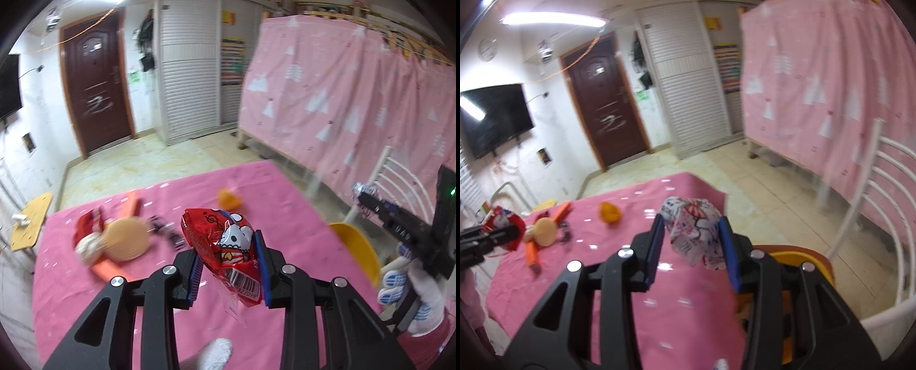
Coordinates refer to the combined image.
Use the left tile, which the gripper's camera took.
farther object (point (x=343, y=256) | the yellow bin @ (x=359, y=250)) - the yellow bin @ (x=359, y=250)
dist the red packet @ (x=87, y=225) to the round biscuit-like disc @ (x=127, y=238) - 10.1 centimeters
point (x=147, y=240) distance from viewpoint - 22.6 centimeters
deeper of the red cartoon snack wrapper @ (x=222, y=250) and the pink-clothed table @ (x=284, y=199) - the pink-clothed table
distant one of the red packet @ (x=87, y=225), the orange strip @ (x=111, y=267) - the red packet
